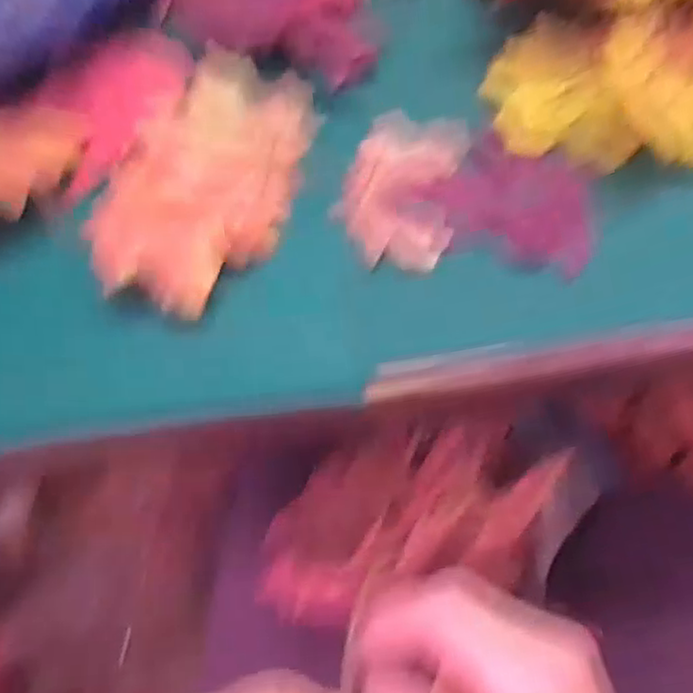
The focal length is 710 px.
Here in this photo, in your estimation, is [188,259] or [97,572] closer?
[188,259]

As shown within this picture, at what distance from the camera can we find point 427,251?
32.6 cm

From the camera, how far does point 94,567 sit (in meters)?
0.864

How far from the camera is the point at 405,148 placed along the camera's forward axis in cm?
35.3

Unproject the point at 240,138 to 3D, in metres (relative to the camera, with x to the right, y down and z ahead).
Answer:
(-0.053, -0.104, 0.355)

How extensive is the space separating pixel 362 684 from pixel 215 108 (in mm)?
280

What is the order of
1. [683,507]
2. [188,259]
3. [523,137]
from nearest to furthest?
[188,259], [523,137], [683,507]

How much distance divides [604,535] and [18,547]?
63.3 cm

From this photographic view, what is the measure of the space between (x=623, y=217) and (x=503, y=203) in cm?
6.1

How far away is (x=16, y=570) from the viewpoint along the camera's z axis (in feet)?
2.658

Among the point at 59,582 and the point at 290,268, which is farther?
the point at 59,582

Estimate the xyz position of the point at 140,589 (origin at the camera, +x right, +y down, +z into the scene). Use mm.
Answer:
(-261, 309, 897)

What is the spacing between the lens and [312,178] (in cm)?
34.6

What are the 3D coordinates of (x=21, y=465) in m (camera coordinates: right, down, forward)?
(-0.368, 0.135, 0.801)

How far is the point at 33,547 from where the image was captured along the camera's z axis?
82.1cm

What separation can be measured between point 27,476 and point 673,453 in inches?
28.76

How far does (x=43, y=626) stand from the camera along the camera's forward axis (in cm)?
83.0

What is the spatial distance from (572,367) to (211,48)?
24.1 cm

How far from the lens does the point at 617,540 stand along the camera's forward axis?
1.922ft

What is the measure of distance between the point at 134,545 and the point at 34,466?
16.5cm

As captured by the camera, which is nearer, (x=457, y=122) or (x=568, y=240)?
(x=568, y=240)

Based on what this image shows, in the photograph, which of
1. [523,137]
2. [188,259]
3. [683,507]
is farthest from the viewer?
[683,507]

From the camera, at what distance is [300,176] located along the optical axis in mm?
347
